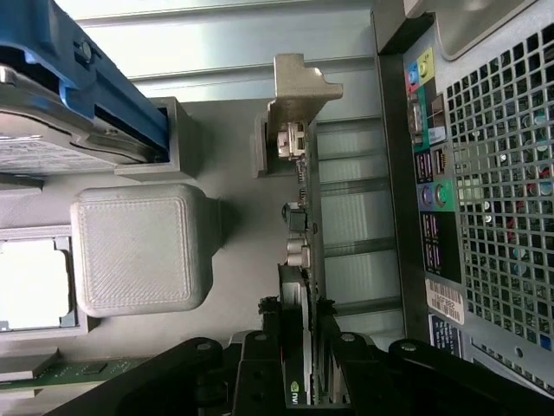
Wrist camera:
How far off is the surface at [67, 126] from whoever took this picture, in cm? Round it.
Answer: 10 cm.
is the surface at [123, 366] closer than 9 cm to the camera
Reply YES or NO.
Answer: NO.
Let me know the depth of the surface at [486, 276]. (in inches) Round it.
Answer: 6 in.
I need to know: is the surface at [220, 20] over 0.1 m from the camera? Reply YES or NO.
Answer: YES.
